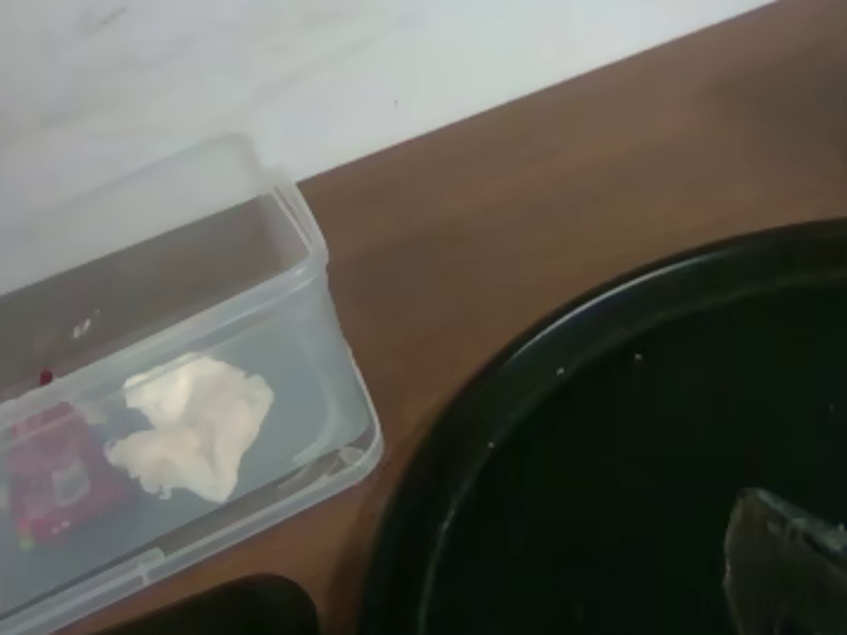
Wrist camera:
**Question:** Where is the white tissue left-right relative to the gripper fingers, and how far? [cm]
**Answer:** 6.1 cm to the left to line up with the white tissue.

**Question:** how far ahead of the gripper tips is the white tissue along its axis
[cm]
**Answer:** 18.3 cm more.

